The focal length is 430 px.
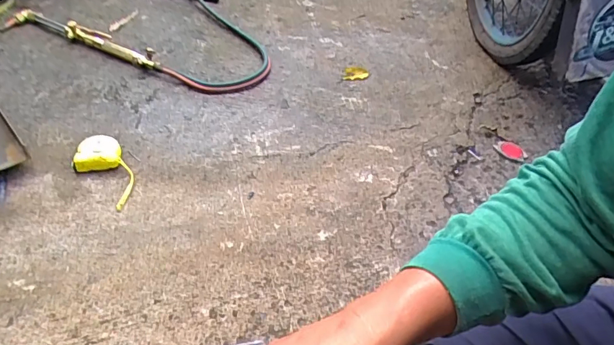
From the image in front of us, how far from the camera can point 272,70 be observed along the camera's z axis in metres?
1.30

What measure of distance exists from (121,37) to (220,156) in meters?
0.66

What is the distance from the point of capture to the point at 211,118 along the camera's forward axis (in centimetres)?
106.5

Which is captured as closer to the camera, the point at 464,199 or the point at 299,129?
the point at 464,199

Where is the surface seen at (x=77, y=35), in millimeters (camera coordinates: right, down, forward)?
(-673, -403, 1254)

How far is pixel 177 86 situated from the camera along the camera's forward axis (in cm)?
116.2

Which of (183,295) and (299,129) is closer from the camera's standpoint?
(183,295)

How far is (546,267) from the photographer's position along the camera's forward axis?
12.67 inches

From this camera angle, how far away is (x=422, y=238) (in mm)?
821

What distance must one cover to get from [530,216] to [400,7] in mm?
1644

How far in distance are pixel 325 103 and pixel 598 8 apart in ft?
2.11

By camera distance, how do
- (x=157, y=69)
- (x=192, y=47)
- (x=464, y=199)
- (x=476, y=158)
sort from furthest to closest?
(x=192, y=47), (x=157, y=69), (x=476, y=158), (x=464, y=199)

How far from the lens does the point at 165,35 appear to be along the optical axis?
4.513ft

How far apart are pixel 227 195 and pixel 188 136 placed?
0.22 m

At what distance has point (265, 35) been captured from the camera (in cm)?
148.4

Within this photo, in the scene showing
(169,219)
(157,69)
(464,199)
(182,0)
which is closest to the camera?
(169,219)

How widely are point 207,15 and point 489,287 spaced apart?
58.06 inches

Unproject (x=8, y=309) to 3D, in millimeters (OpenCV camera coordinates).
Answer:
(-462, 211, 662)

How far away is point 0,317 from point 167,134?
49.4cm

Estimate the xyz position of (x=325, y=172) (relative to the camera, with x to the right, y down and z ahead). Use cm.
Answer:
(4.1, 0.1, 95.1)

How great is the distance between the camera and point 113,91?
112.4cm

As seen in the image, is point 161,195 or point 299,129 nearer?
point 161,195

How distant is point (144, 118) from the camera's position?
104.8cm
